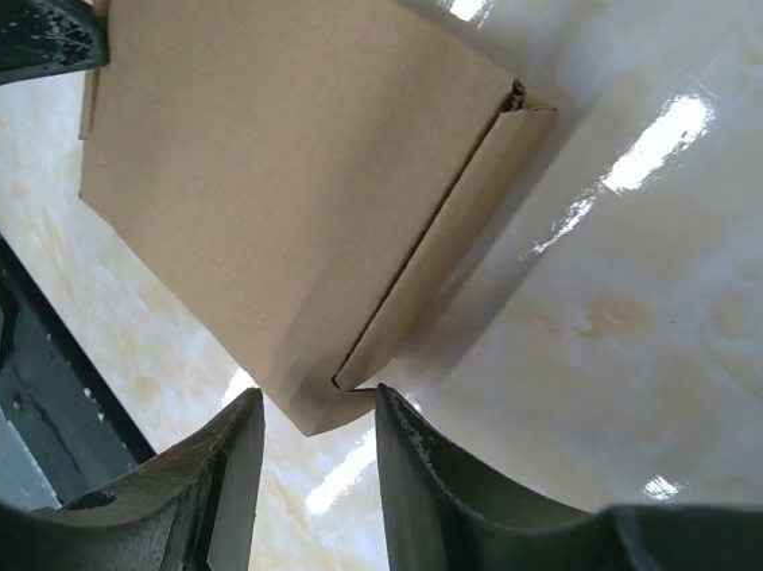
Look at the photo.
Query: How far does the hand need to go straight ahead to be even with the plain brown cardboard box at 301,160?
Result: about 3.4 cm
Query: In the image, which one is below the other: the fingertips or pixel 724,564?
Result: pixel 724,564
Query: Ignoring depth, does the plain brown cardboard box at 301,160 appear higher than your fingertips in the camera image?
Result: yes
